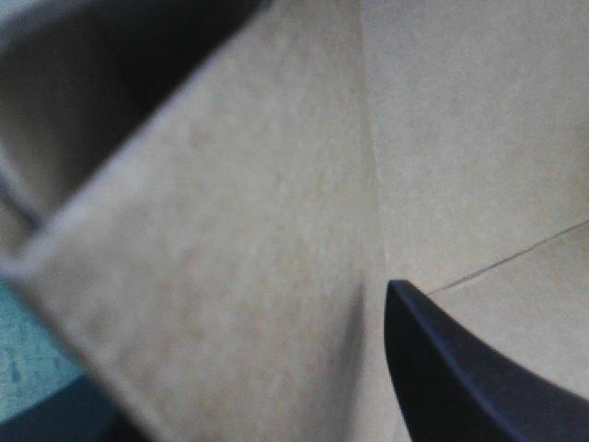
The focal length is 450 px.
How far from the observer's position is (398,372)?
108 millimetres

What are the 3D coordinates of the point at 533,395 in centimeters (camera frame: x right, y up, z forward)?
(3.6, -2.9, 6.8)

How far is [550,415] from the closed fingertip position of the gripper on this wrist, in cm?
6.7

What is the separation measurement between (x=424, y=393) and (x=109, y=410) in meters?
0.059

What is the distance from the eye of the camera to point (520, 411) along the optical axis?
6.3 cm

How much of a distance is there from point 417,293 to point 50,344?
0.180 meters

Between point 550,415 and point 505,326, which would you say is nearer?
point 550,415

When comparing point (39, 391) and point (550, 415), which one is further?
point (39, 391)

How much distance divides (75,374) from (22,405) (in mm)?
26

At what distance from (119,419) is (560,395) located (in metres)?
0.064

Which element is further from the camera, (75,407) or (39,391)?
(39,391)

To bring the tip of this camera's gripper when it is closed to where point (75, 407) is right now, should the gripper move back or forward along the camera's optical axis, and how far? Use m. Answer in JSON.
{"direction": "back", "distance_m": 0.052}

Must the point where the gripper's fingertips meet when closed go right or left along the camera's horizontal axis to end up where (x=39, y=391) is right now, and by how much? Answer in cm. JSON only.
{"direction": "left", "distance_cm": 11.6}

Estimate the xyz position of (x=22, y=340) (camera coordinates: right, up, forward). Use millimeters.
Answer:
(-122, -65, 210)

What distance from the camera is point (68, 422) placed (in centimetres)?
6.4

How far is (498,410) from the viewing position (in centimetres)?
6.4

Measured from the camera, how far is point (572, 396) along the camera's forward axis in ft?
0.221

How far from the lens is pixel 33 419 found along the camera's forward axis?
6.5cm

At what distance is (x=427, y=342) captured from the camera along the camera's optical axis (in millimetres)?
88

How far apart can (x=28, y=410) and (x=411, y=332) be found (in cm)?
7.0

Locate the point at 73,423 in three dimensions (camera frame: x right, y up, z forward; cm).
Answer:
(-3.0, -3.1, 6.4)

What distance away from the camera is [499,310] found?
242 mm

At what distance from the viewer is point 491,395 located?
0.068m

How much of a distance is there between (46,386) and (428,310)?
0.623 ft

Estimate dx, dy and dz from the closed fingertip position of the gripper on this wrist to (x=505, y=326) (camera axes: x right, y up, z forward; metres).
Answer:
(0.111, -0.036, 0.121)
